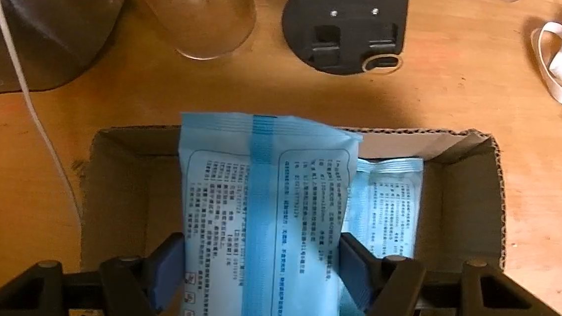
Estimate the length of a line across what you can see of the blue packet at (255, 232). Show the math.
Real size ≈ 5.5 cm
Endpoints: (184, 232), (339, 233)
Size in pixels = √((339 - 184)² + (233 - 232)²) = 155 px
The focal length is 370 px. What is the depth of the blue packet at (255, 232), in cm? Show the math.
Distance = focal length × real size / size in pixels = 370 × 5.5 / 155 = 13.1 cm
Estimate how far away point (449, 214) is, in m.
0.21
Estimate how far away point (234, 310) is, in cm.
12.4
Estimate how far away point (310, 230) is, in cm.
12.7
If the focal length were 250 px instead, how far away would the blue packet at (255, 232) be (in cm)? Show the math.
Distance = focal length × real size / size in pixels = 250 × 5.5 / 155 = 8.9 cm
